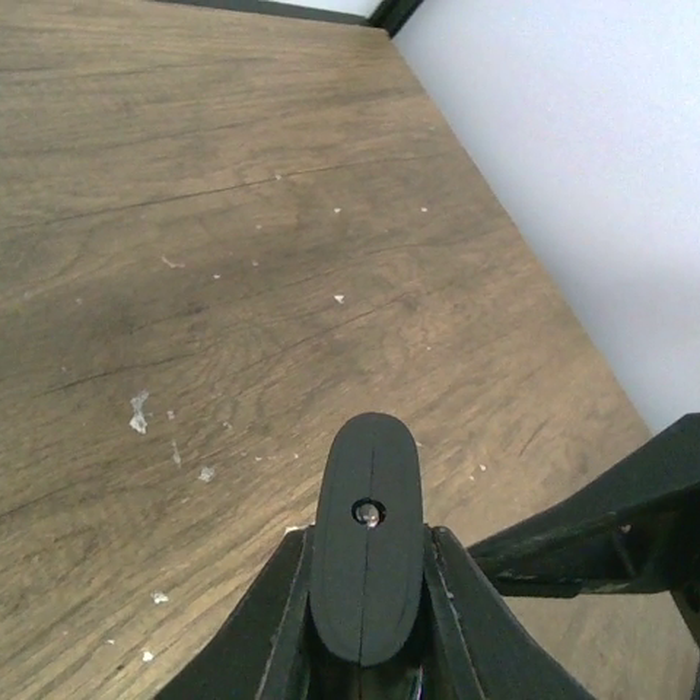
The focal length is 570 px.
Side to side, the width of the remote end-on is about 1.4 cm.
